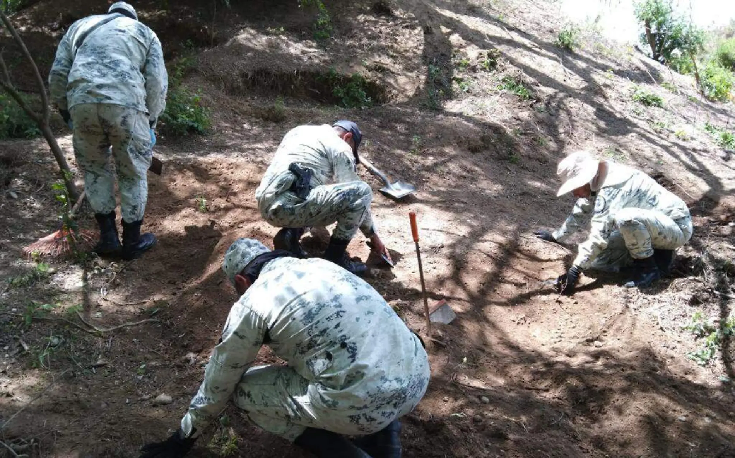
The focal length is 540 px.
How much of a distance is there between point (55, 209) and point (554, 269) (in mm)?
4462

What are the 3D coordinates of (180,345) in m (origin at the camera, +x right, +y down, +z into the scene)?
(-1.19, 0.74, 3.46)

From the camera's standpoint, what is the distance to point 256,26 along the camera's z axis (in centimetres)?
830

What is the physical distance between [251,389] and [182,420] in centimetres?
36

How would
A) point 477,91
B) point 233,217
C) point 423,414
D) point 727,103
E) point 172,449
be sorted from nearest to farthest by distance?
point 172,449, point 423,414, point 233,217, point 477,91, point 727,103

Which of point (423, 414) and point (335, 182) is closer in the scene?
point (423, 414)

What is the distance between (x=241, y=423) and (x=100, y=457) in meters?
0.67

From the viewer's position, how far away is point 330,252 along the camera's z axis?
4133mm

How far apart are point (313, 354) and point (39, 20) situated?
8.88m

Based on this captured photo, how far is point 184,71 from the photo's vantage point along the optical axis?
7.15 meters

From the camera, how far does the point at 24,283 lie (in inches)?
146

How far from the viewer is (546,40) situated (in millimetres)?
9930

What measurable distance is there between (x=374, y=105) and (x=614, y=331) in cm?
493

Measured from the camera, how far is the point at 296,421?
2.39m

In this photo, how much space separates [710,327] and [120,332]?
4.15 meters

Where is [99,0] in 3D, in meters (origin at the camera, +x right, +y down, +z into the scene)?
(-4.26, -3.63, 8.65)

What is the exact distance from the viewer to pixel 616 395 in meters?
3.35

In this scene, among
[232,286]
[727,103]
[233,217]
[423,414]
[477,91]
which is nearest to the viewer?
[423,414]

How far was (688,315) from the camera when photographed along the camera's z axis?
421 centimetres

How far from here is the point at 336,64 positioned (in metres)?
7.96

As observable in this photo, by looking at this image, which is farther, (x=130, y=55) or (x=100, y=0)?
(x=100, y=0)

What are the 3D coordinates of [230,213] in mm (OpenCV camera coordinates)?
(-1250, -141, 4977)

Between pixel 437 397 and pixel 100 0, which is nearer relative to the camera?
pixel 437 397
